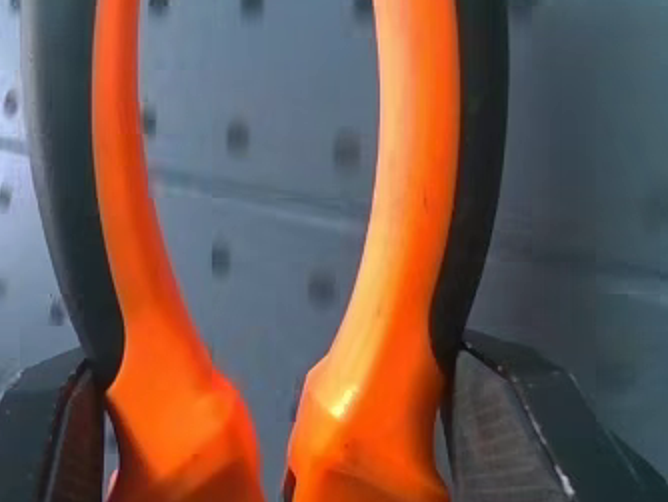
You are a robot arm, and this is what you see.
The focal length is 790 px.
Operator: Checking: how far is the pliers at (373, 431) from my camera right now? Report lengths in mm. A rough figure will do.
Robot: 86
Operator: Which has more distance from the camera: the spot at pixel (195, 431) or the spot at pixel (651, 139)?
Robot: spot at pixel (651, 139)
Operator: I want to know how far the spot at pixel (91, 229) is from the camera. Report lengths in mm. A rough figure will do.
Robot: 78
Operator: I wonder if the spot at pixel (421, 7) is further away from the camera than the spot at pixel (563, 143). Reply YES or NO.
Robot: NO.
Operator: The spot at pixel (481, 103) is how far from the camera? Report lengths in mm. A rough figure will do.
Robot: 83
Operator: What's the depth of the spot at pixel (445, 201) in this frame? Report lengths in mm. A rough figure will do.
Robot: 84
